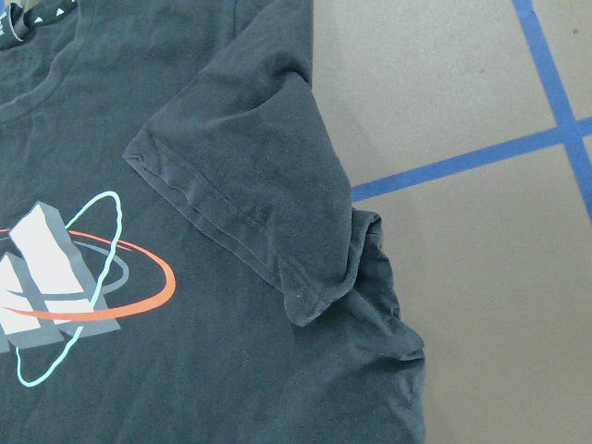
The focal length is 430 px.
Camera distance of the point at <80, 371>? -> 318 millimeters
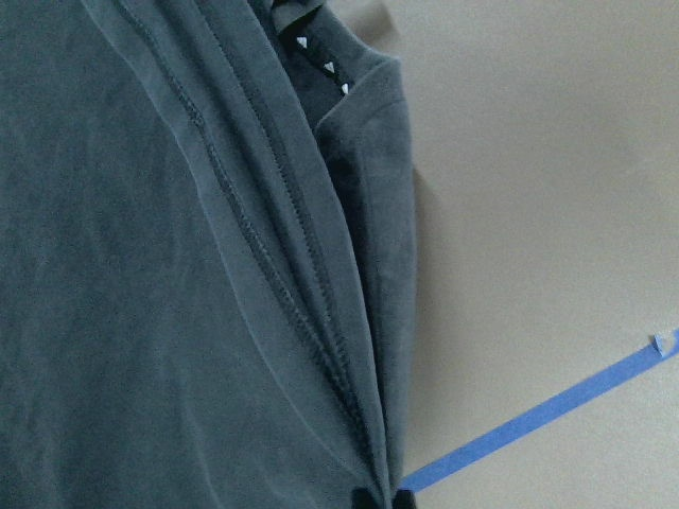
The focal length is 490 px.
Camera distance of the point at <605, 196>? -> 233 millimeters
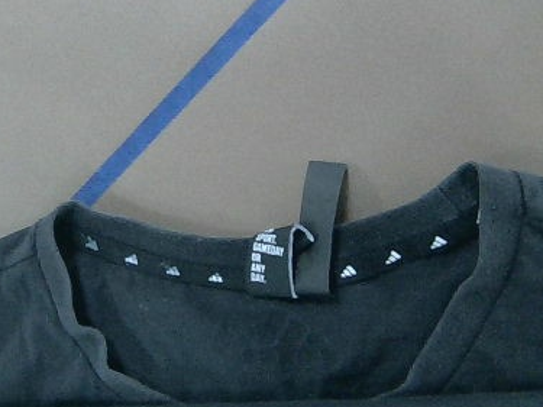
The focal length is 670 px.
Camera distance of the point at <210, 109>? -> 295 millimeters
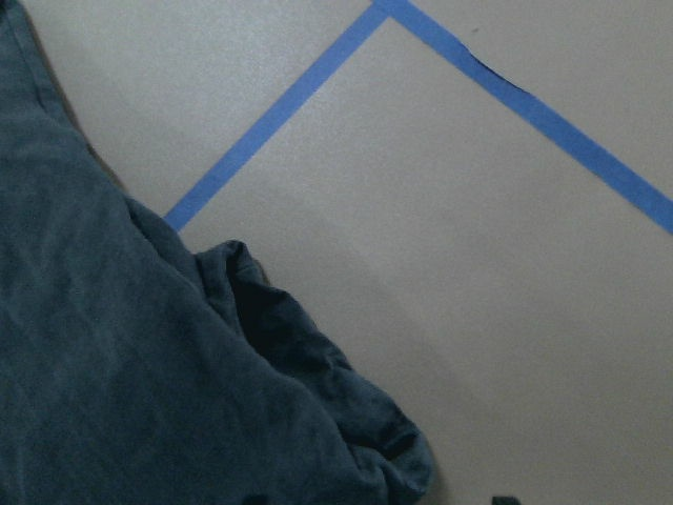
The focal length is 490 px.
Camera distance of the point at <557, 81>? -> 191 millimeters
